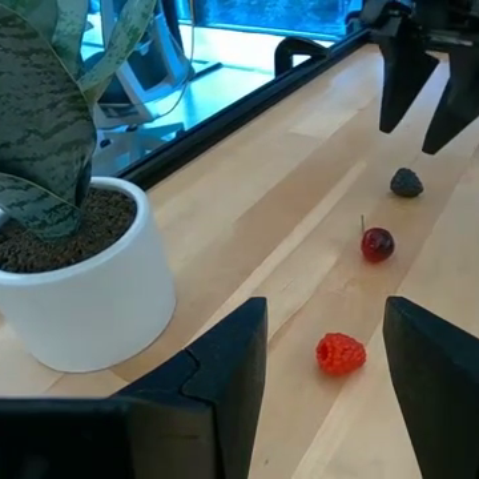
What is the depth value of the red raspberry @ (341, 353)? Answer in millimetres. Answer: Approx. 229 millimetres.
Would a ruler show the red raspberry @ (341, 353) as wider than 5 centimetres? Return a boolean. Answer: False
